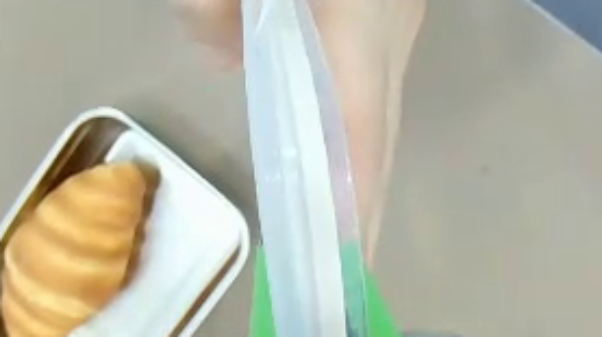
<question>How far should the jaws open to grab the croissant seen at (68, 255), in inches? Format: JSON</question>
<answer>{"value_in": 2.8}</answer>
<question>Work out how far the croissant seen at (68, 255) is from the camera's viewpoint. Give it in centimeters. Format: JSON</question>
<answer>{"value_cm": 43.9}</answer>
